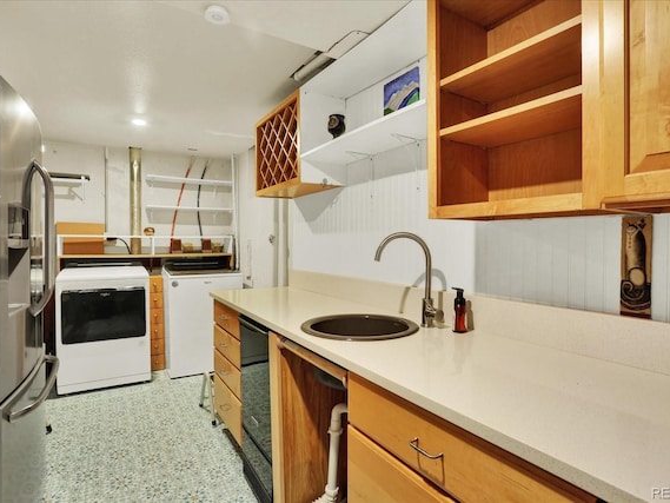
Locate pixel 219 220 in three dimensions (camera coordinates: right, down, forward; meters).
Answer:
(-1.39, -0.37, 4.71)

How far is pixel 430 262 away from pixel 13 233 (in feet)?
4.70

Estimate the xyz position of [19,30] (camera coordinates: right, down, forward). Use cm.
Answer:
(-153, -107, 193)

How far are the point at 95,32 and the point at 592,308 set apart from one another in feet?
8.05

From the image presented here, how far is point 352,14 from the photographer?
1.58 meters

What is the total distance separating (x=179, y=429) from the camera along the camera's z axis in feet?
8.40

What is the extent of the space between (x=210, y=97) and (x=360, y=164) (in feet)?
4.36

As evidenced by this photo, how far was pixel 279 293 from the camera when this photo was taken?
2531mm

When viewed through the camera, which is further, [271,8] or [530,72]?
[271,8]

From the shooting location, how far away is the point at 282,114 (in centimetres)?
240

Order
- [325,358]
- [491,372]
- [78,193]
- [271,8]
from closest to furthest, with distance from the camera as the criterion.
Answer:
[491,372] → [325,358] → [271,8] → [78,193]

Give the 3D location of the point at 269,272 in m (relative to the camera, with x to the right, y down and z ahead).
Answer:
(-0.59, 0.19, 3.52)

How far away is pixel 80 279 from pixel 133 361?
31.8 inches

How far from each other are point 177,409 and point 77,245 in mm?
2135

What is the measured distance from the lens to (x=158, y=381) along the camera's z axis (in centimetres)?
351

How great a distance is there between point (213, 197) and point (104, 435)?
2830 mm

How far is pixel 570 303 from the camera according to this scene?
46.7 inches

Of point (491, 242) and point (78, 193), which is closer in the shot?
point (491, 242)

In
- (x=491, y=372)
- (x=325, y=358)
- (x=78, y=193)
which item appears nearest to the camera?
(x=491, y=372)

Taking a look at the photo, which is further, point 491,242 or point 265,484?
point 265,484

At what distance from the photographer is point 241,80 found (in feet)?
8.18

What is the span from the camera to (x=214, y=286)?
3.75 meters

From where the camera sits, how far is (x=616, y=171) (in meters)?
0.79
